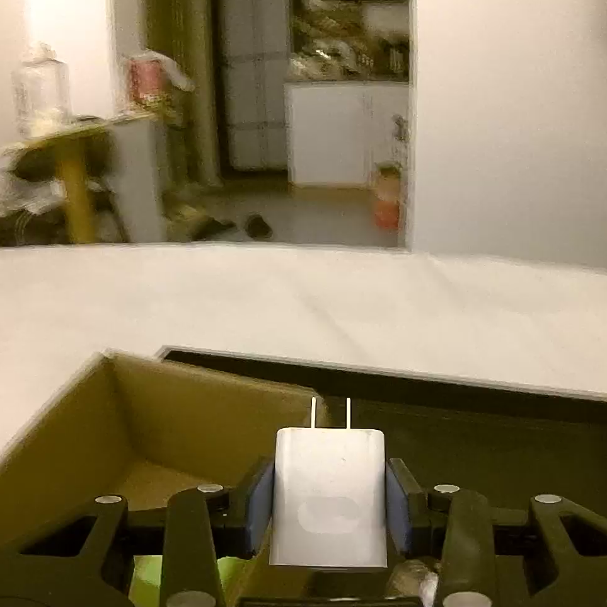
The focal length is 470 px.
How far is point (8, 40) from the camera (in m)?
1.211
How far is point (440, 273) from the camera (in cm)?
62.7
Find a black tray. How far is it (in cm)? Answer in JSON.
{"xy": [505, 444], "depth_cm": 33.2}
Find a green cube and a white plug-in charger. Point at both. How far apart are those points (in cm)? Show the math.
Green cube: at (146, 575), depth: about 19.4 cm
White plug-in charger: at (331, 497), depth: about 12.0 cm
Difference across the image: about 11.0 cm
Depth difference = 19.4 - 12.0 = 7.4 cm
Straight-line distance = sqrt(difference across the image^2 + depth difference^2) = sqrt(11.0^2 + 7.4^2) = 13.3 cm
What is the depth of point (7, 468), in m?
0.205
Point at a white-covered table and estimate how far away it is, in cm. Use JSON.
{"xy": [254, 298], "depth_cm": 57.4}
